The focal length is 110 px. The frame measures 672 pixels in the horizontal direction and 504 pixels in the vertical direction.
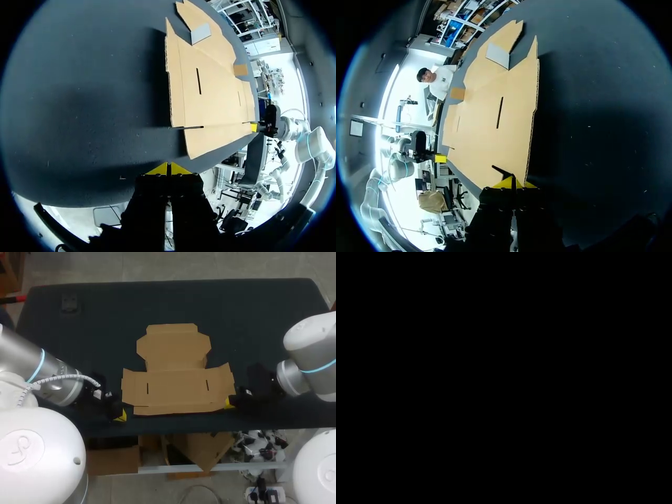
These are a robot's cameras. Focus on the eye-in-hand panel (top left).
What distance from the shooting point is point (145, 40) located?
103 mm

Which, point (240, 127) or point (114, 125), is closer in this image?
point (114, 125)

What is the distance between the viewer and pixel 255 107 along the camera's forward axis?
47.0 cm

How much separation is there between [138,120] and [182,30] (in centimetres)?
17.1

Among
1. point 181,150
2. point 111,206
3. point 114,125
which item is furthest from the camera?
point 111,206

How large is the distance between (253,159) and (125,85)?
1.371 m

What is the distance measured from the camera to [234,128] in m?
0.222

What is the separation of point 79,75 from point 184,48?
143 mm

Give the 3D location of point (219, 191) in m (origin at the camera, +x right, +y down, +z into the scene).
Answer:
(0.913, 1.243, 1.587)

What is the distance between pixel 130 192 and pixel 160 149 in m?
0.058

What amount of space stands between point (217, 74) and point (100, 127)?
21.4 centimetres

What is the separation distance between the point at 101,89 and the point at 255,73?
13.720 feet

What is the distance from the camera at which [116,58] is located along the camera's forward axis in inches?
3.41

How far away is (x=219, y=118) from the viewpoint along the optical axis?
185 mm

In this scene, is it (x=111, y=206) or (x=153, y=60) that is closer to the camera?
(x=153, y=60)

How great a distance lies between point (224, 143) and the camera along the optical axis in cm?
18.4

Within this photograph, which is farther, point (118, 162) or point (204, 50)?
point (204, 50)

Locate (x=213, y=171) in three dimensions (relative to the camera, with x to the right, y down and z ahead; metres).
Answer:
(0.710, 0.765, 1.556)

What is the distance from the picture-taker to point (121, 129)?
3.62 inches

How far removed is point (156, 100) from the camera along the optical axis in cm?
11.3

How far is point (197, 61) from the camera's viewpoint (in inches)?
6.08

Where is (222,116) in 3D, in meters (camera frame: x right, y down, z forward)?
(0.101, -0.013, 0.193)

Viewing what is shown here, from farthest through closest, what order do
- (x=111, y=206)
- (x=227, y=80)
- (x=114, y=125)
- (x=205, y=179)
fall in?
(x=205, y=179) > (x=111, y=206) > (x=227, y=80) > (x=114, y=125)
